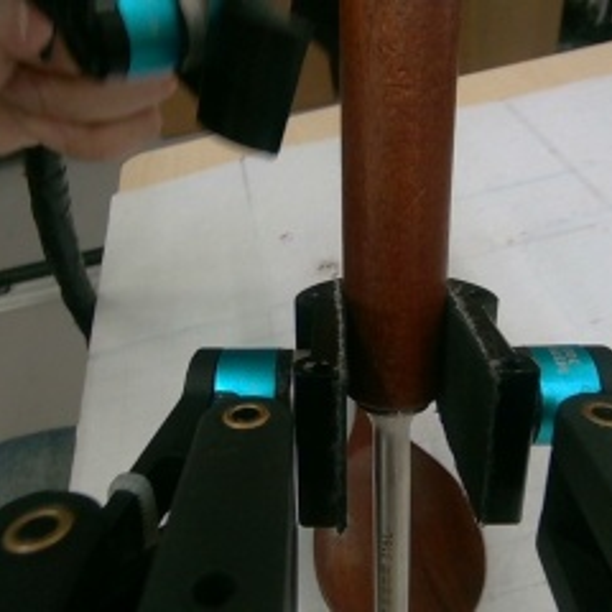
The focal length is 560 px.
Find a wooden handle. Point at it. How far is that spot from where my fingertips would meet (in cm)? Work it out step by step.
Where the fingertips would meet: pixel (378, 336), depth: about 11.2 cm
Wooden handle: pixel (399, 31), depth: about 7.5 cm
Forward = object depth - fingertip depth = 7.5 - 11.2 = -3.7 cm
Right of the fingertips: about 0.0 cm
Down from the fingertips: about -4.3 cm
Total distance = sqrt(forward^2 + right^2 + down^2) = sqrt((-3.7)^2 + 0.0^2 + (-4.3)^2) = 5.7 cm
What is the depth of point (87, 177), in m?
1.87
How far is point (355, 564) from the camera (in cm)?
23.9
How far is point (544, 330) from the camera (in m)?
0.33
